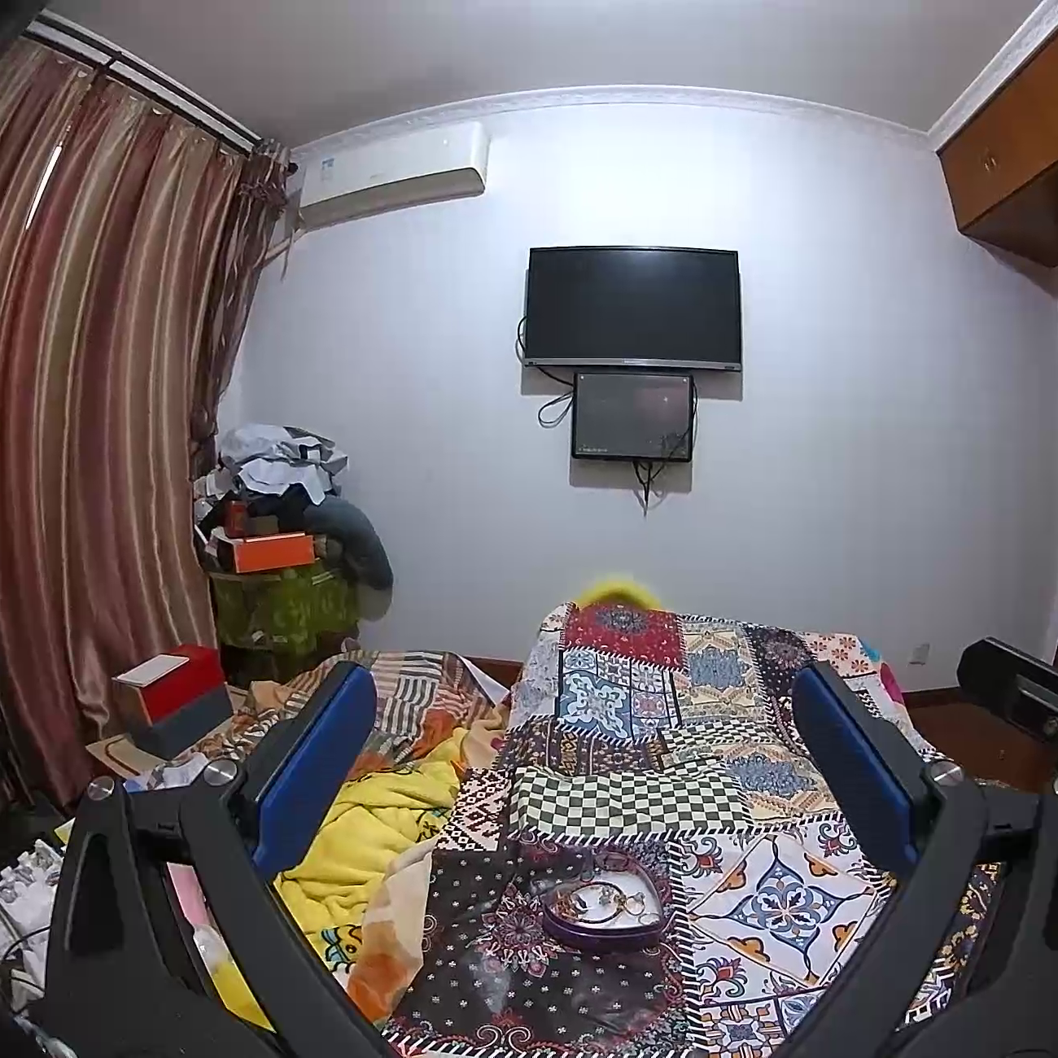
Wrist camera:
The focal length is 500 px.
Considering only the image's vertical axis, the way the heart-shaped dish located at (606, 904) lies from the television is down.
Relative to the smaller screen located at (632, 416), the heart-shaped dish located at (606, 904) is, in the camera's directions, 0.136 m left, 0.670 m down and 1.260 m back.
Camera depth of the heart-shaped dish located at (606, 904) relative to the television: closer.
